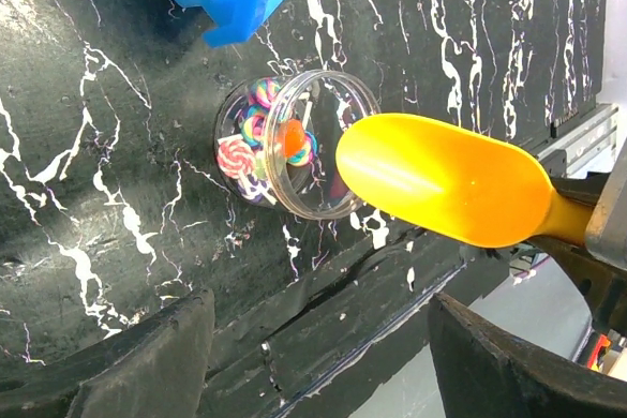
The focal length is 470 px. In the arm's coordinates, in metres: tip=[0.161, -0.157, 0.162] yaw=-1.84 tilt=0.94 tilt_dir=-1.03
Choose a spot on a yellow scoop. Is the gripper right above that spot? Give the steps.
Yellow scoop: at (438, 179)
Where the gripper would land: (136, 227)
Gap right in the image: about 0.142 m
Gap up in the image: about 0.024 m
Image right, in the arm's axes = (cos(yaw), sin(yaw)) = (cos(-1.84), sin(-1.84)) = (-0.266, -0.964)
Image up, in the arm's axes = (-sin(yaw), cos(yaw)) = (0.964, -0.266)
Move = gap right * image right + gap up * image up = 0.142 * (-0.266, -0.964) + 0.024 * (0.964, -0.266) = (-0.015, -0.143) m
New position = tip + move = (0.161, -0.157) + (-0.015, -0.143) = (0.146, -0.300) m
Length of the move = sqrt((-0.015)^2 + (-0.143)^2) = 0.144 m
Lined up (within 0.02 m)? 0.144 >= 0.02, so no
